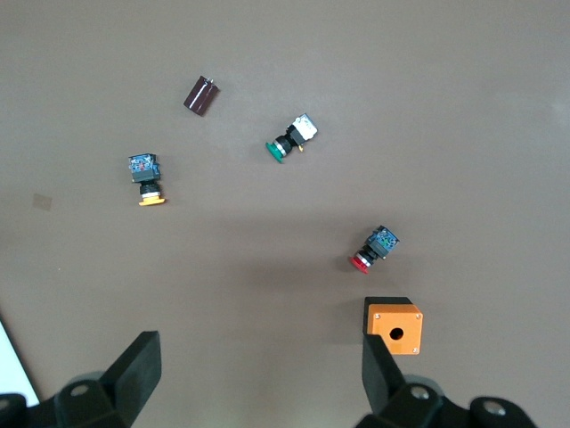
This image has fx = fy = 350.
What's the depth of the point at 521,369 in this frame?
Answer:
61 cm
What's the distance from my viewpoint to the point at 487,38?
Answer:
52 cm
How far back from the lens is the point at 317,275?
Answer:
58 cm
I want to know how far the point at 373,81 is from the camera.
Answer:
53 cm
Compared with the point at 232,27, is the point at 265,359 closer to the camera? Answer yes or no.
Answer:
No
